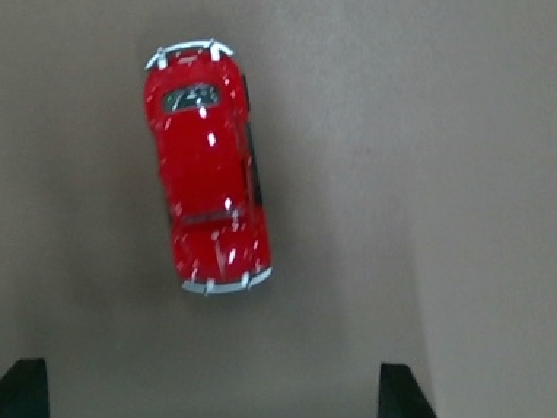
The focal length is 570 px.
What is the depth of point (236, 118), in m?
0.243
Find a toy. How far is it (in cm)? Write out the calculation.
Position in the image: (196, 83)
Opposite edges: (188, 43), (224, 292)
Size in the image = √((224 − 188)² + (292 − 43)²) = 252 px
Physical size ≈ 11.4 cm
Depth = focal length × physical size / size in the image = 570 × 11.4 / 252 = 25.8 cm
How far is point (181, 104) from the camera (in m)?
0.237
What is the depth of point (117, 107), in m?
0.267
